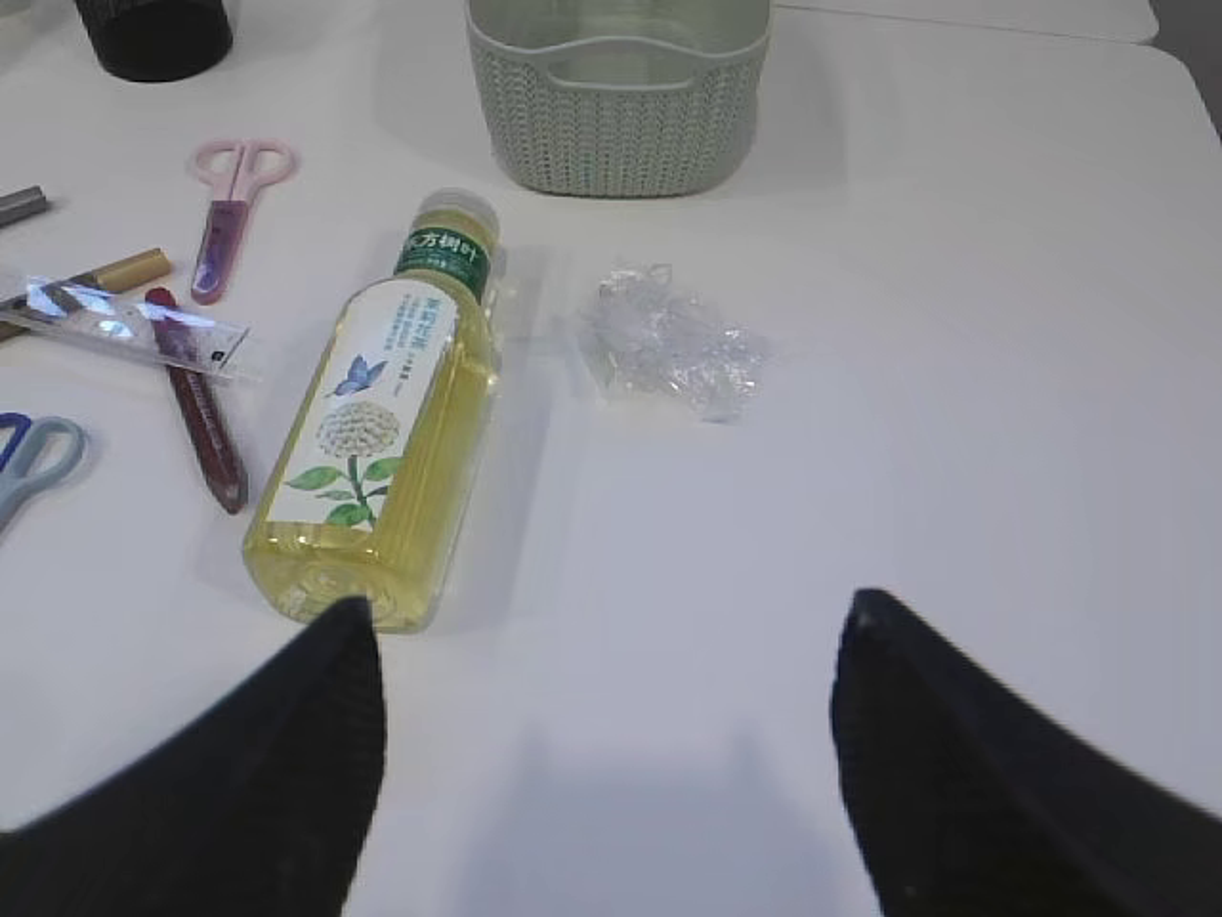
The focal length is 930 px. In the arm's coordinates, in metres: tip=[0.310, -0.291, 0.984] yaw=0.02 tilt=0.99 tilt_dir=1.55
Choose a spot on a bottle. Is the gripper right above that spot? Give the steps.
Bottle: pixel (363, 505)
Going straight down, the gripper lands at: (555, 865)
Error right in the picture ≈ -0.067 m
Error up in the picture ≈ 0.104 m
Picture right, in the arm's axes = (cos(yaw), sin(yaw)) = (cos(0.02), sin(0.02)) = (1.000, 0.020)
Picture up, in the arm's axes = (-sin(yaw), cos(yaw)) = (-0.020, 1.000)
Move = error right * picture right + error up * picture up = -0.067 * (1.000, 0.020) + 0.104 * (-0.020, 1.000) = (-0.069, 0.103) m
New position = tip + move = (0.310, -0.291) + (-0.069, 0.103) = (0.241, -0.188) m
Length of the move = sqrt((-0.069)^2 + 0.103^2) = 0.124 m
Lined up (within 0.02 m)? 0.124 >= 0.02, so no
